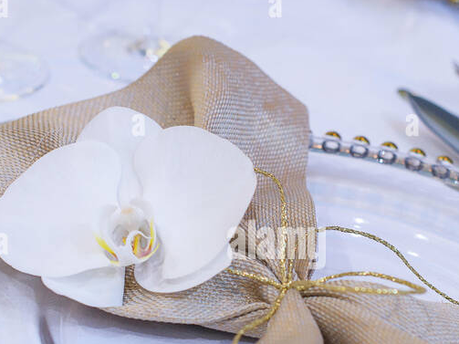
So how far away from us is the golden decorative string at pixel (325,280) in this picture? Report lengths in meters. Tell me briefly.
About 0.610 meters from the camera.
